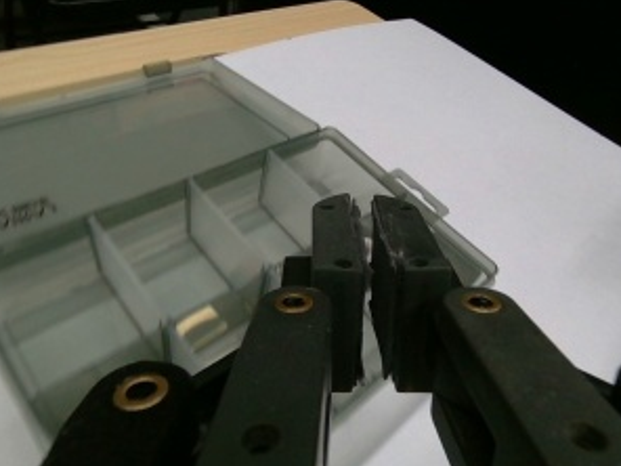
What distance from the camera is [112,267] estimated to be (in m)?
0.203

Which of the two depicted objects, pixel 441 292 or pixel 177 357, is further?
pixel 177 357

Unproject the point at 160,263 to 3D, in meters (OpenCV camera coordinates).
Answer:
(-0.077, 0.016, 0.238)

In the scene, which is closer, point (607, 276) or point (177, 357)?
point (177, 357)

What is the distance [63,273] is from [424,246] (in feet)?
0.623

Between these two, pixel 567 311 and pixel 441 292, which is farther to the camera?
pixel 567 311

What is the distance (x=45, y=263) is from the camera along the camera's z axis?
0.204 metres

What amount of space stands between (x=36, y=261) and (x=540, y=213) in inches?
12.53

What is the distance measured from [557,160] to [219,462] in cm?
41.5

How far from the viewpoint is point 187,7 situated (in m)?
0.968

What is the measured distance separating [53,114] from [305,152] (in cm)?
15.6

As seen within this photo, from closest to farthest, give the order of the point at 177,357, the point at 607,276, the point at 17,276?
the point at 177,357 → the point at 17,276 → the point at 607,276

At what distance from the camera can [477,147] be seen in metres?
0.370

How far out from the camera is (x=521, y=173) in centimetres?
36.1

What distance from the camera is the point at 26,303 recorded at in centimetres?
21.0

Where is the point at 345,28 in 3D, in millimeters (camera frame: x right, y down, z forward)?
(35, -208, 462)

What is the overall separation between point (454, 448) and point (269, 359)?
3.5cm

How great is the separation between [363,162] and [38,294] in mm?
177

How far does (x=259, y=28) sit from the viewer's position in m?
0.468

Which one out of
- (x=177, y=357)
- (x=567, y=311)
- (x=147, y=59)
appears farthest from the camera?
(x=147, y=59)

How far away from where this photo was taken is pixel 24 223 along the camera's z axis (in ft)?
0.714

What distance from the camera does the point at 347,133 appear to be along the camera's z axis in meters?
0.345

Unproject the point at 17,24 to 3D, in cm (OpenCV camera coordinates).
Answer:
(-73.9, -52.8, 118.5)
